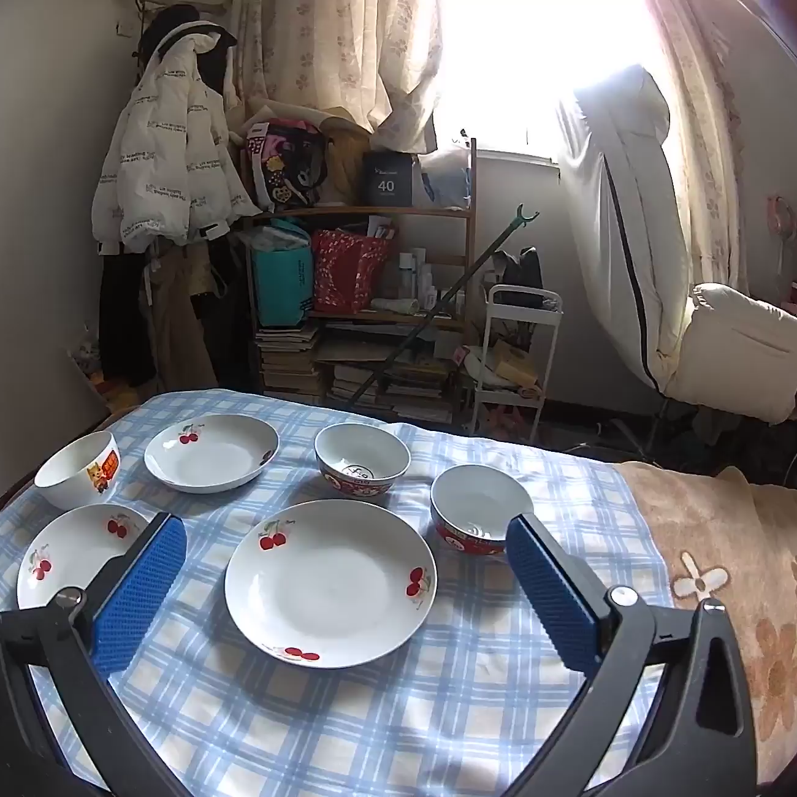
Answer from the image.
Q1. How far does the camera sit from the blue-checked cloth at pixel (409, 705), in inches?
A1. Around 9 inches

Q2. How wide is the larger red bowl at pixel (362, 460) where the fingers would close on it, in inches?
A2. Around 4 inches

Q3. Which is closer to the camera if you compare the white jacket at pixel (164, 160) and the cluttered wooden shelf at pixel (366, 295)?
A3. The white jacket

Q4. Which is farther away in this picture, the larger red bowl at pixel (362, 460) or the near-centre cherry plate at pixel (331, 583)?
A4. The larger red bowl

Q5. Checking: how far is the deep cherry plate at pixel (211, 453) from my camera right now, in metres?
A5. Around 0.51 metres

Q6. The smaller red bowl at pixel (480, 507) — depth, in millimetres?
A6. Around 390 millimetres

